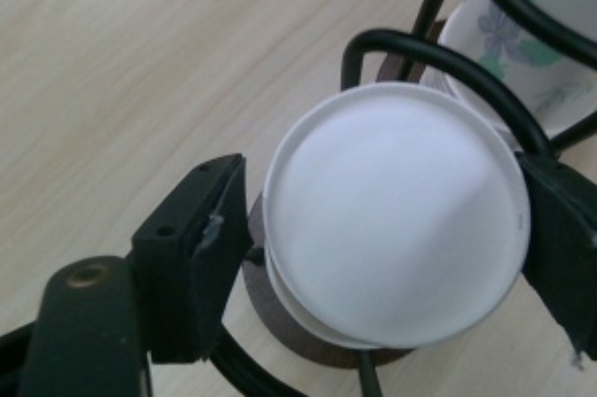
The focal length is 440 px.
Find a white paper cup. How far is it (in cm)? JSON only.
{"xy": [398, 216], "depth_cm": 8.2}
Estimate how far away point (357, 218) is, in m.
0.083
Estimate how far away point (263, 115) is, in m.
0.245
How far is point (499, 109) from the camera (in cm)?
9.4
